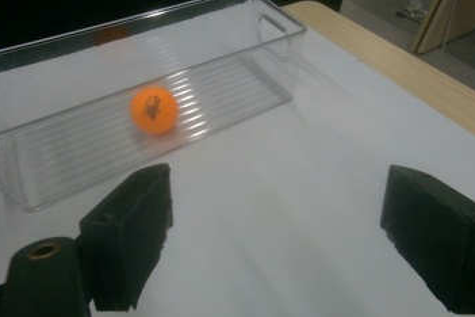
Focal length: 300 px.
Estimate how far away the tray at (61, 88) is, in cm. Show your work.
True size ≈ 12.2 cm
Edge pixels: (116, 21), (151, 159)
Apparent size = √((151 - 116)² + (159 - 21)²) = 142 px
Distance = focal length × true size / apparent size = 300 × 12.2 / 142 = 25.8 cm
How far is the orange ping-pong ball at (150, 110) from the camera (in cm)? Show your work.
True size ≈ 4.0 cm
Edge pixels: (130, 110), (177, 110)
Apparent size = 177 - 130 = 47 px
Distance = focal length × true size / apparent size = 300 × 4.0 / 47 = 25.5 cm
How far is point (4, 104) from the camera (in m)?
0.243
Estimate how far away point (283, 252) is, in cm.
20.2
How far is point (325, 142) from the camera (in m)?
0.265
